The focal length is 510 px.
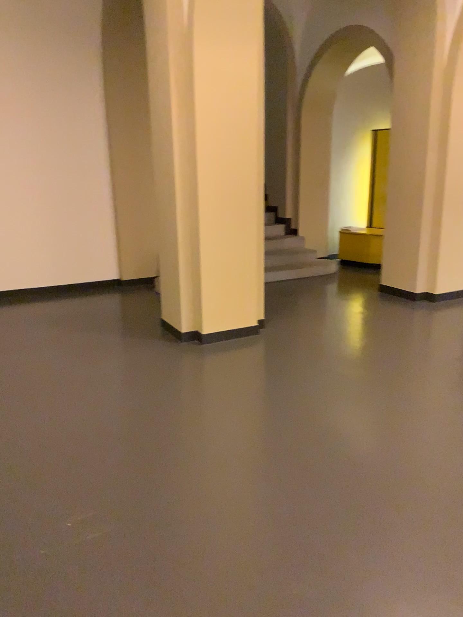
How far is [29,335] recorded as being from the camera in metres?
4.61

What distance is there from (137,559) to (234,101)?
3235 mm

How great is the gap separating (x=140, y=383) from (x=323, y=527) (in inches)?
70.2

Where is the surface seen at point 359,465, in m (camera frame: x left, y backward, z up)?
(-0.64, -2.54, -0.81)

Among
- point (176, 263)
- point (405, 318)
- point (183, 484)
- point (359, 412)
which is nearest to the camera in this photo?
point (183, 484)

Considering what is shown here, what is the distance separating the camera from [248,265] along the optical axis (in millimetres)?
4355

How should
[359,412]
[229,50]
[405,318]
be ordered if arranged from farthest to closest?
[405,318]
[229,50]
[359,412]

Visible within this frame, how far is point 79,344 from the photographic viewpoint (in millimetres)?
4324

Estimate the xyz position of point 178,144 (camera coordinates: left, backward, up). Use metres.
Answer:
(0.41, -4.01, 1.23)

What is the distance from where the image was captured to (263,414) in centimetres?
306

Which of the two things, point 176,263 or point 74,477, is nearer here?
point 74,477

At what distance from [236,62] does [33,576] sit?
11.6 ft

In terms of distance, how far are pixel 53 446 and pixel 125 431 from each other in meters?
0.39

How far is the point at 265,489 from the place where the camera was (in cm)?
236

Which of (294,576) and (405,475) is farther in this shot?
(405,475)

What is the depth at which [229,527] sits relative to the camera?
2.10 meters

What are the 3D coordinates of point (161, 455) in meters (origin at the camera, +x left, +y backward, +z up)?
(0.35, -2.63, -0.79)

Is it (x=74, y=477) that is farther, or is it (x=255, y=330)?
(x=255, y=330)

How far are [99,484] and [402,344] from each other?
9.10 feet

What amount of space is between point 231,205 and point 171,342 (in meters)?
1.25

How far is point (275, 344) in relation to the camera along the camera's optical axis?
428cm

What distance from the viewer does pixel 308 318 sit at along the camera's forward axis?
4.98m

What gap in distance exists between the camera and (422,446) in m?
2.69
